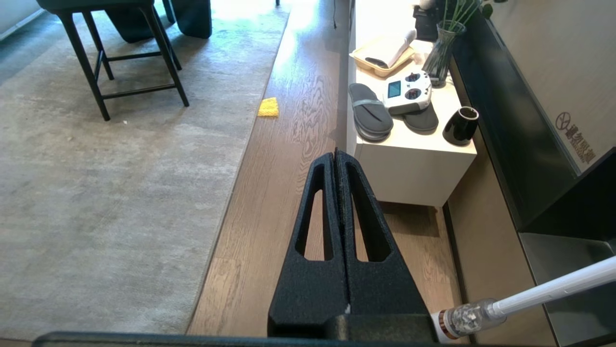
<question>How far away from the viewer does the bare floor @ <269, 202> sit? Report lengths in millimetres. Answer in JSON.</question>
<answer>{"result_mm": 1309}</answer>
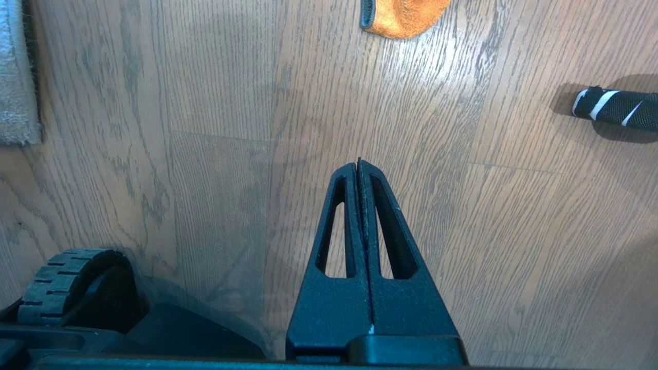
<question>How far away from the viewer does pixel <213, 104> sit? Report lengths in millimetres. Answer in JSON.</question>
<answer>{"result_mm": 406}</answer>
